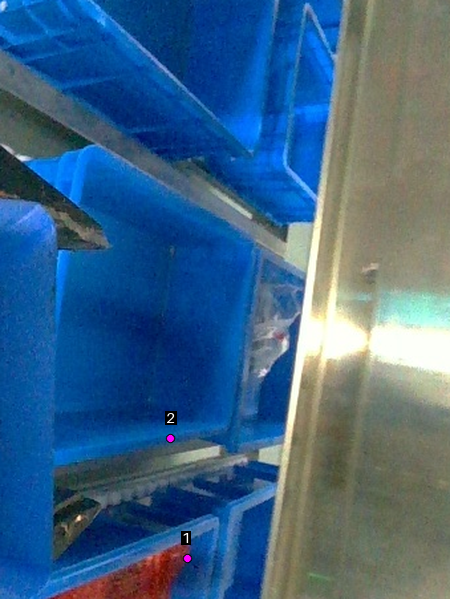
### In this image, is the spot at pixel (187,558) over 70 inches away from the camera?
No.

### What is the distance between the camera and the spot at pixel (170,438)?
Approximately 28.3 inches.

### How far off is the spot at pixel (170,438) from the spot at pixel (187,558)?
Approximately 10.9 inches.

